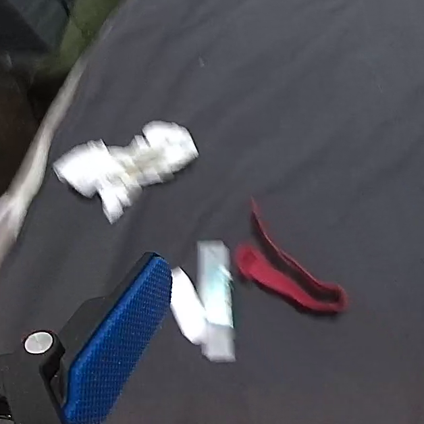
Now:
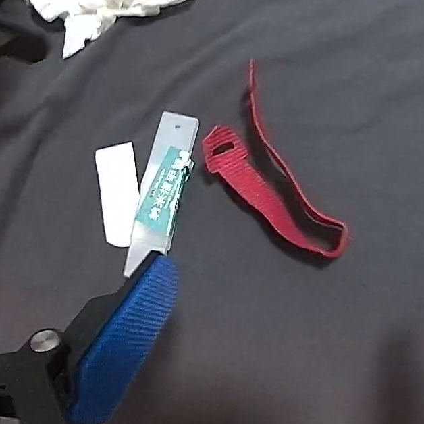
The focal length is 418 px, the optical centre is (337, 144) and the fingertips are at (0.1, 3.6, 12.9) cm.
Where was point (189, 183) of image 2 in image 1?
[234, 290]
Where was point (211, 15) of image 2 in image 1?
[209, 168]
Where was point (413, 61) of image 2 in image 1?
[362, 165]
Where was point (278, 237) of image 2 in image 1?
[301, 306]
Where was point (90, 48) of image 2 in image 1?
[129, 213]
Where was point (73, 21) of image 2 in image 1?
[106, 192]
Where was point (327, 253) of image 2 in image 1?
[336, 309]
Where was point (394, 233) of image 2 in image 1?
[376, 287]
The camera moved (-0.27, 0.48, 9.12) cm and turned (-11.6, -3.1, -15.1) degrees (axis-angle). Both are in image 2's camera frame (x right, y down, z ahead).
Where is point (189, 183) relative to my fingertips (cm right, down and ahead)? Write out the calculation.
Same point in image 1: (234, 290)
Lens distortion: too large to triangulate
Estimated depth ≈ 17.8 cm
Right of the camera ≈ -6.6 cm
Down from the camera ≈ 1.7 cm
Offset = (right, down, depth) − fingertips = (-6.6, 1.7, 17.8) − (0.1, 3.6, 12.9) = (-6.7, -1.9, 4.9) cm
Between the fingers? no
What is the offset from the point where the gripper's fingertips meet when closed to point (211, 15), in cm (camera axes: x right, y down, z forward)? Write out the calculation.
Same point in image 1: (209, 168)
Lens distortion: too large to triangulate
Estimated depth ≈ 22.6 cm
Right of the camera ≈ -7.3 cm
Down from the camera ≈ -7.5 cm
Offset = (right, down, depth) − fingertips = (-7.3, -7.5, 22.6) − (0.1, 3.6, 12.9) = (-7.4, -11.1, 9.7) cm
Between the fingers? no
